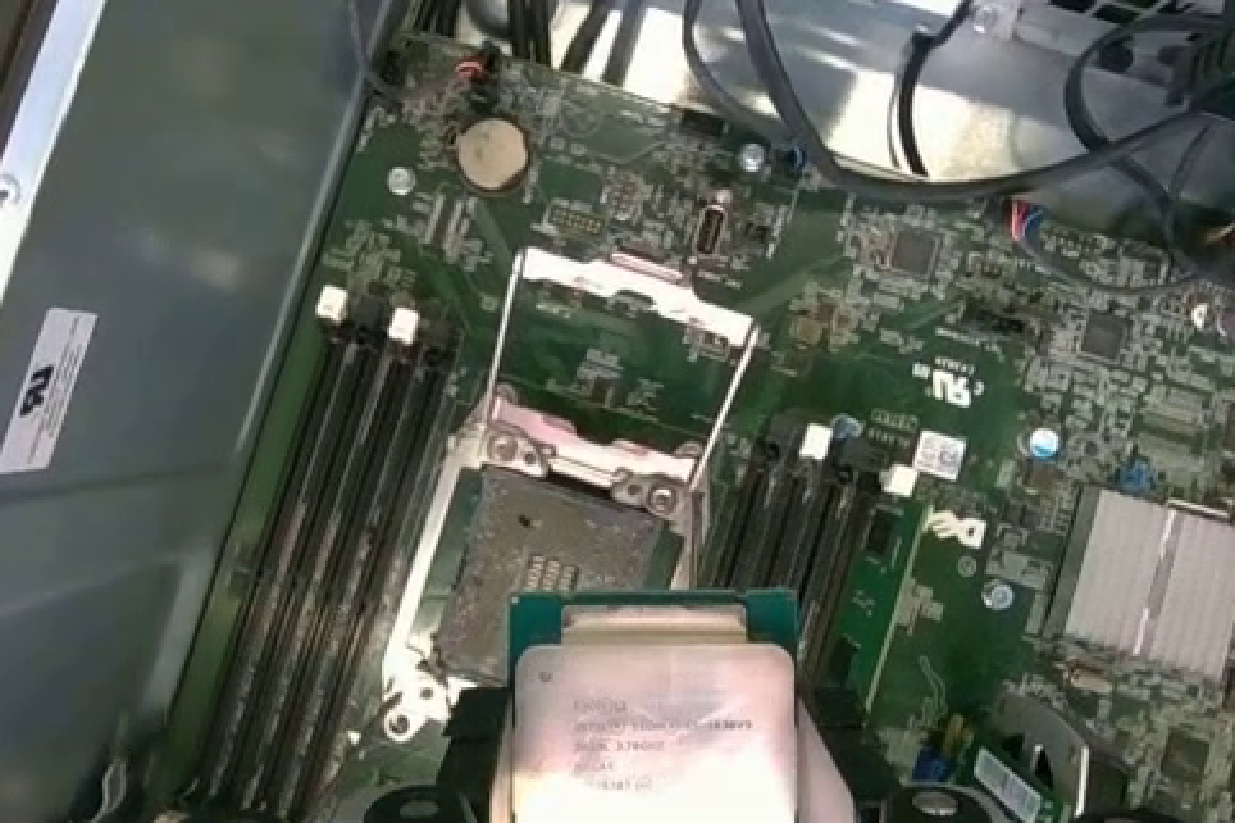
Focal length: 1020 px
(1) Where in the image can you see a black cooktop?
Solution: Not found
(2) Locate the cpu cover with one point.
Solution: (644, 288)
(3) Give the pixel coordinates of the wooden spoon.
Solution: Not visible
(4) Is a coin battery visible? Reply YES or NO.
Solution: YES
